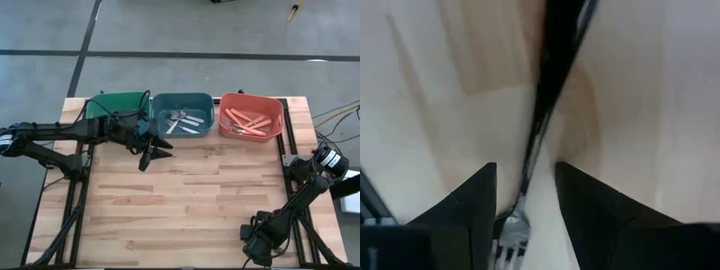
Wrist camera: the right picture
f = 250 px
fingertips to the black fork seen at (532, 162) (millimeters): 6
